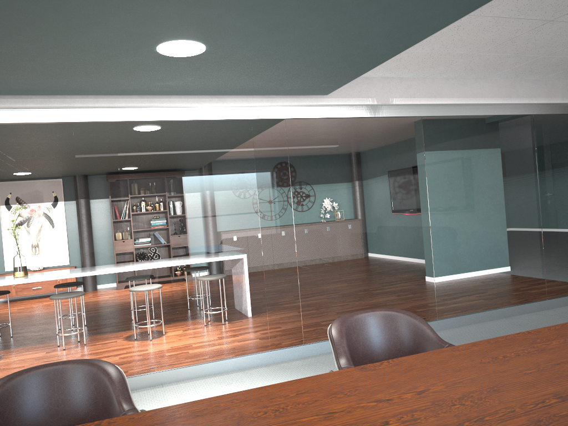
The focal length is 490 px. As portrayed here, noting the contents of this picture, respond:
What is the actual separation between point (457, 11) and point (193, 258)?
2.34 meters

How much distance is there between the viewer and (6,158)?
19.1 feet

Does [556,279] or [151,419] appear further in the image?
[556,279]

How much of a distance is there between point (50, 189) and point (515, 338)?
852 cm

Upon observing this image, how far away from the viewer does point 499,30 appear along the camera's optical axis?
3.11m

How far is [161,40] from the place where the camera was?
2365 millimetres

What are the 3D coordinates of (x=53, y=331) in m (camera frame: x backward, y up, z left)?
(-5.53, -1.34, 2.59)

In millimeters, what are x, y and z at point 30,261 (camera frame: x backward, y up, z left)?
(-8445, -833, 4357)

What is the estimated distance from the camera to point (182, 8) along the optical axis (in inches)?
79.2

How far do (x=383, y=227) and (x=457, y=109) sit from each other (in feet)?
4.23

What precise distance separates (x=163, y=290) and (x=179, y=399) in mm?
755

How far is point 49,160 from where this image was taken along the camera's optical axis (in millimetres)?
6337

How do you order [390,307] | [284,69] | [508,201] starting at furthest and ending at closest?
[508,201] → [390,307] → [284,69]

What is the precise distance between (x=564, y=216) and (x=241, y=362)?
3.45m

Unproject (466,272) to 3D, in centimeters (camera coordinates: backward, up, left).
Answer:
(-442, -54, -164)

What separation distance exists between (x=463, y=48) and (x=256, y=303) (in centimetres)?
238

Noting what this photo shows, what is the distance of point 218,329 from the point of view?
3652mm

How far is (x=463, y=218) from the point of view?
4424 mm

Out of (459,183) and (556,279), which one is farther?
(556,279)

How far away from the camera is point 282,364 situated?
374cm

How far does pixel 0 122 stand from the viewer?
3175 mm

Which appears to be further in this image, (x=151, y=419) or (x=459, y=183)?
(x=459, y=183)

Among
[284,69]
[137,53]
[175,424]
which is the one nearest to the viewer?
[175,424]
